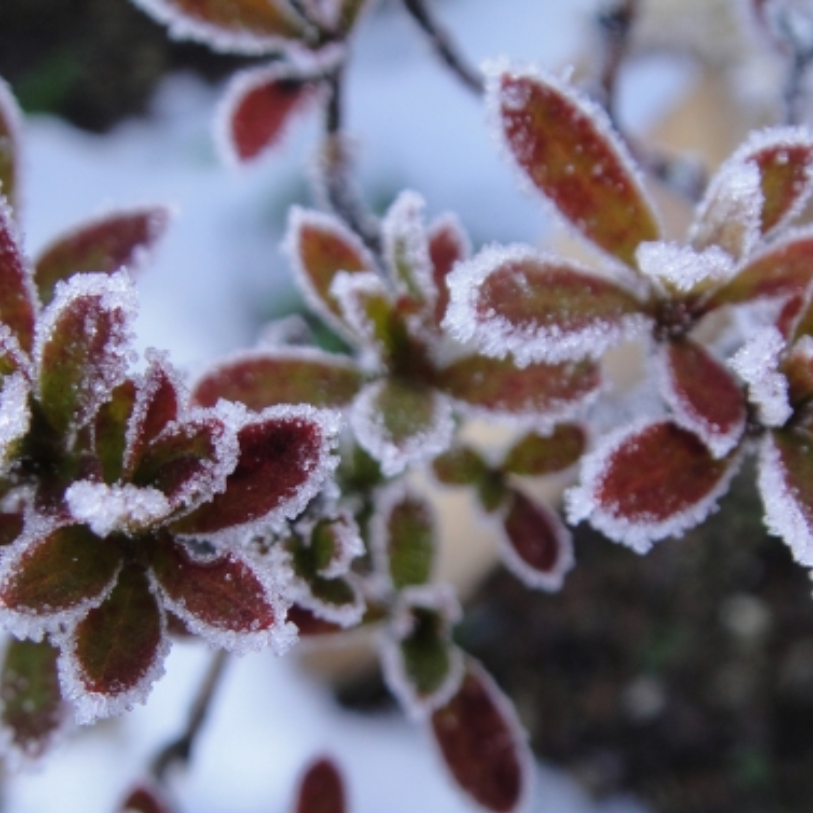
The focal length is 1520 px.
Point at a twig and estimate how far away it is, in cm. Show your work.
Position in the image: (341, 169)
Endpoints: (324, 76), (371, 249)
Span in pixels = sqrt((371 - 324)^2 + (249 - 76)^2) = 179 px
Physical span ≈ 2.0 cm
Depth = focal length * physical span / span in pixels = 1520 * 2.0 / 179 = 17.0 cm
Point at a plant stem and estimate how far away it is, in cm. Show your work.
Position in the image: (193, 719)
Endpoints: (160, 779), (227, 654)
Span in pixels = sqrt((227 - 160)^2 + (779 - 654)^2) = 142 px
Physical span ≈ 1.7 cm
Depth = focal length * physical span / span in pixels = 1520 * 1.7 / 142 = 18.2 cm
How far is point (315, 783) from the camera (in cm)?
19.3
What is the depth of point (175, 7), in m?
0.152
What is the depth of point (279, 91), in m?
0.166
